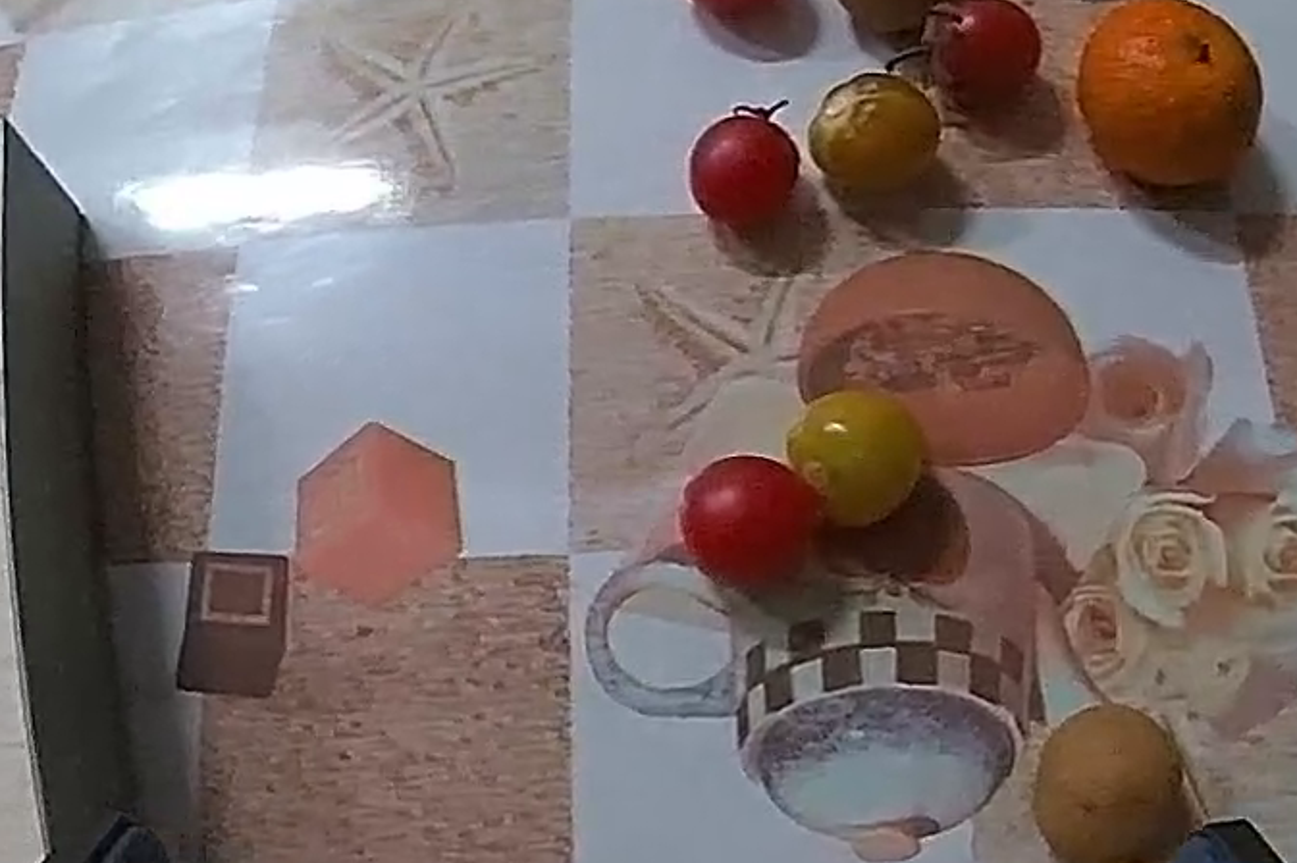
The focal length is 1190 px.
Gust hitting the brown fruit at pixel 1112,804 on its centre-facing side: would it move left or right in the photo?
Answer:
right
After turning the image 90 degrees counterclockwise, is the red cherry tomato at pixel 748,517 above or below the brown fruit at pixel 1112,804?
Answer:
below
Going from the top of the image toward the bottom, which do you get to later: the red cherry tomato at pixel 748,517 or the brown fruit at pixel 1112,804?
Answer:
the brown fruit
